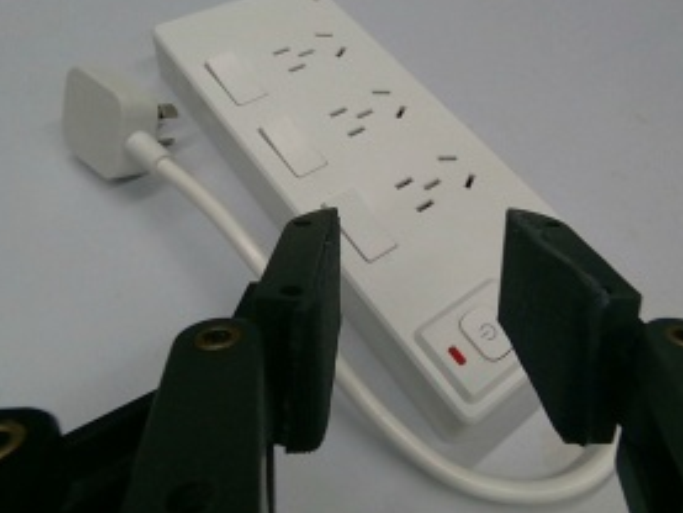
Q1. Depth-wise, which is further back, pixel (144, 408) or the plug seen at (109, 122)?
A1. My answer is the plug seen at (109, 122).

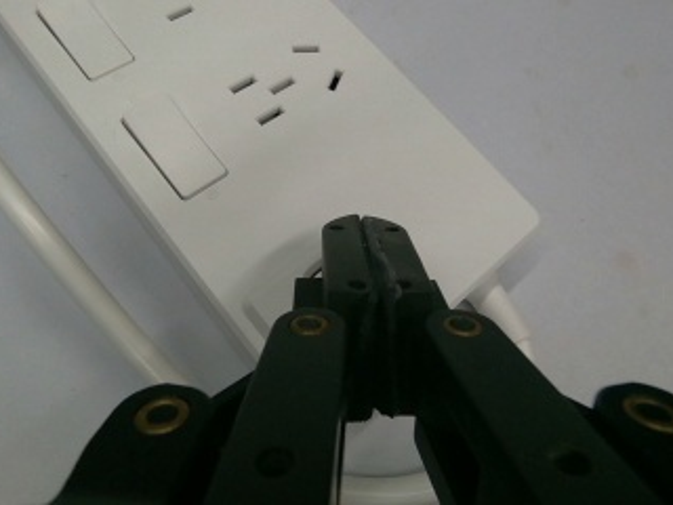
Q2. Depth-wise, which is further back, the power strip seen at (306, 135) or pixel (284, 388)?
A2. My answer is the power strip seen at (306, 135).

